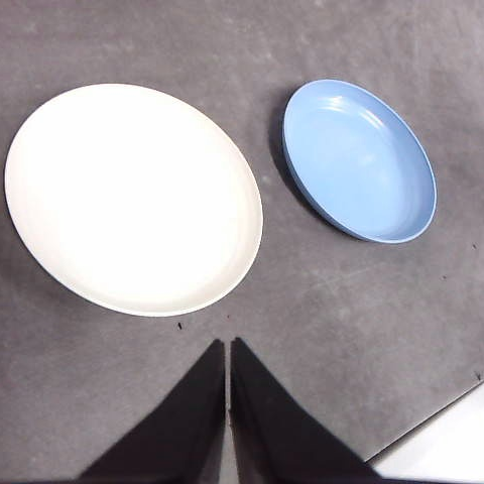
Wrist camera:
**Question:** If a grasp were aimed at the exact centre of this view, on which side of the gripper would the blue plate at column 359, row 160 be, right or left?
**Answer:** right

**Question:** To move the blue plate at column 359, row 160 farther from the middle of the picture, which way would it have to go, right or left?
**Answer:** right

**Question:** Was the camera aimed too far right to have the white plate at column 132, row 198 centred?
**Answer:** yes

